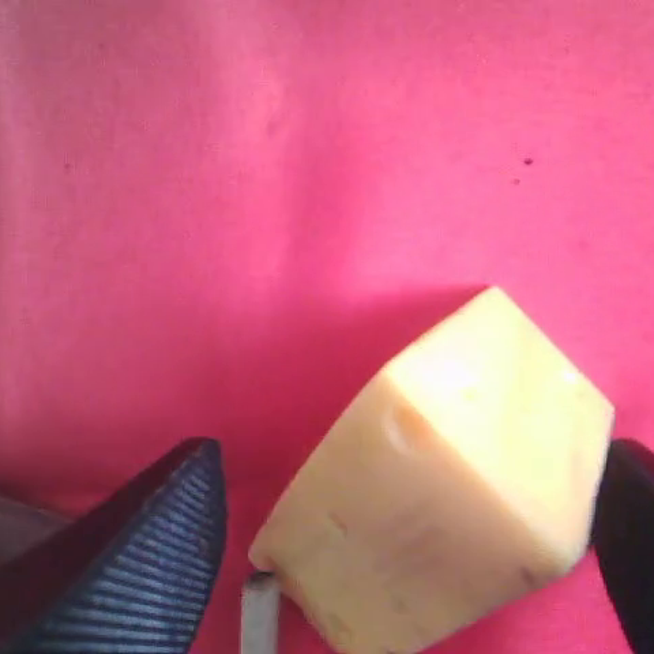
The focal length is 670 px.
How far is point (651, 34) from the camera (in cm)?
11.8
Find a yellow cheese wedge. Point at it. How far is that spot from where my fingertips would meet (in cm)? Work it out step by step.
Where the fingertips would meet: pixel (405, 478), depth ≈ 12.0 cm
Yellow cheese wedge: pixel (440, 503), depth ≈ 8.7 cm
Ahead = object depth − fingertip depth = 8.7 − 12.0 = -3.3 cm
Right of the fingertips ≈ 0.5 cm
Down from the fingertips ≈ -0.6 cm
Distance = √(ahead² + right² + down²) = √((-3.3)² + 0.5² + (-0.6)²) = 3.4 cm
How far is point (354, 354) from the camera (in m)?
0.126
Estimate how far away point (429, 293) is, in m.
0.124
